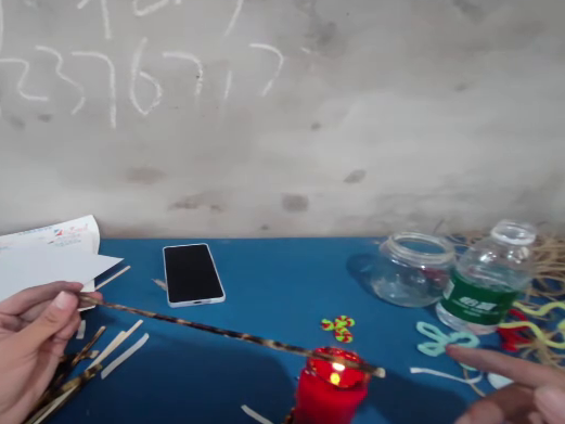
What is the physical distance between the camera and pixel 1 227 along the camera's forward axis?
58.4 cm

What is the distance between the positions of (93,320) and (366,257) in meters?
0.426

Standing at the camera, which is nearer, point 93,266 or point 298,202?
point 93,266

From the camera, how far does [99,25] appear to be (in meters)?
0.408

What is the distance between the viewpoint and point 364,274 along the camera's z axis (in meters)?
0.546

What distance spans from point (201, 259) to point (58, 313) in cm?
31.7

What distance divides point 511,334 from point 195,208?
48.7cm

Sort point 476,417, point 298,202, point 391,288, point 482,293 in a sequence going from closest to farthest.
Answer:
point 476,417 < point 482,293 < point 391,288 < point 298,202

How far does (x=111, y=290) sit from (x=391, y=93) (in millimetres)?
564

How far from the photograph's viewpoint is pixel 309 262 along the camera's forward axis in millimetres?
566

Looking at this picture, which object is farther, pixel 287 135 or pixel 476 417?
pixel 287 135

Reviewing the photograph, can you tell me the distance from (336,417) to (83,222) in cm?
57.4

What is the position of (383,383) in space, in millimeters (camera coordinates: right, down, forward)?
(98, 233, 390)

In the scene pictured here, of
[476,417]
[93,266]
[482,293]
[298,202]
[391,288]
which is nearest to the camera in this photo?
[476,417]

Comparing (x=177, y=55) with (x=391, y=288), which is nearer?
(x=177, y=55)

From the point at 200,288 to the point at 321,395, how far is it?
29.1 centimetres

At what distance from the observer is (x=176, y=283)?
482 millimetres

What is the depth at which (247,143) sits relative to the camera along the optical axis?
1.819ft

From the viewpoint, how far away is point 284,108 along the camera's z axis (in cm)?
52.4

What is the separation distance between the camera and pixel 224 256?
563 mm

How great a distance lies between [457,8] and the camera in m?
0.471

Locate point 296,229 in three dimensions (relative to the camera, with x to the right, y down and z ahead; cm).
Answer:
(2.2, 4.4, 68.3)

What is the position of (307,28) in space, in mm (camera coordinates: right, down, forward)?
(31, -326, 459)
